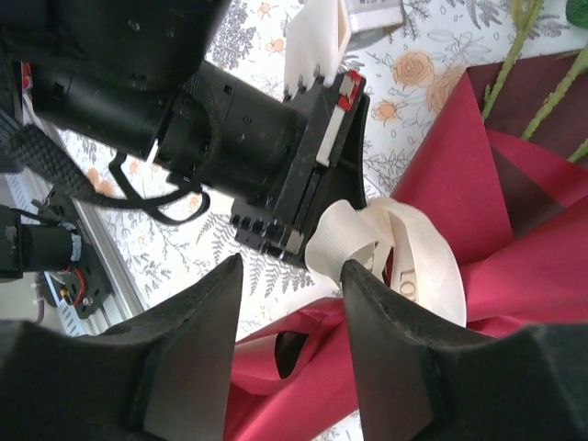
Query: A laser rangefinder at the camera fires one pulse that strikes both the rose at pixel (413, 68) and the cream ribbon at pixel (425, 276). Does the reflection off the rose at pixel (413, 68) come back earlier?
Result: no
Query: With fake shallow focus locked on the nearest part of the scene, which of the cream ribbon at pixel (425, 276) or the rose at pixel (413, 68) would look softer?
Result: the rose
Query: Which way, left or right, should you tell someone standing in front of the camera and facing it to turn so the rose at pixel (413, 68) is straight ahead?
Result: left
